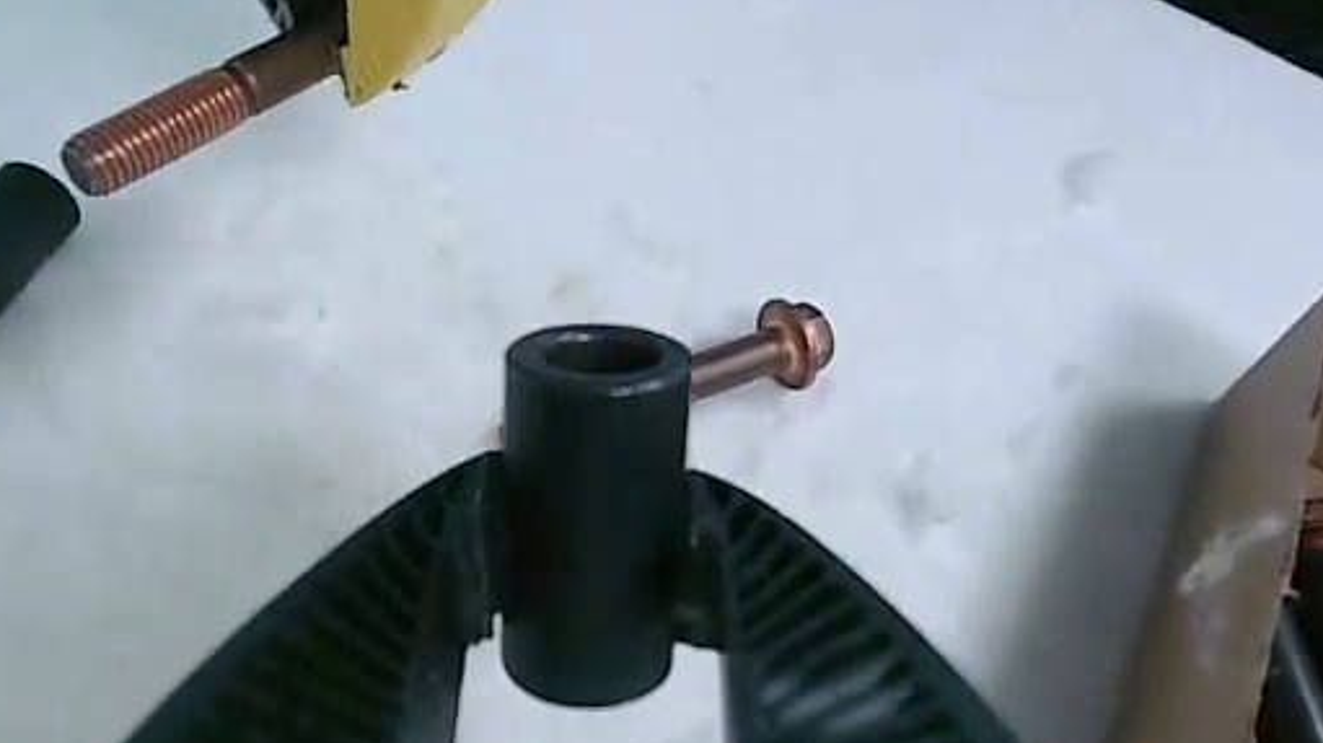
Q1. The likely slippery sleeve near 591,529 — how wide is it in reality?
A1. 21 millimetres.

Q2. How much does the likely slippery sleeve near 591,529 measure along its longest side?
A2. 44 millimetres.

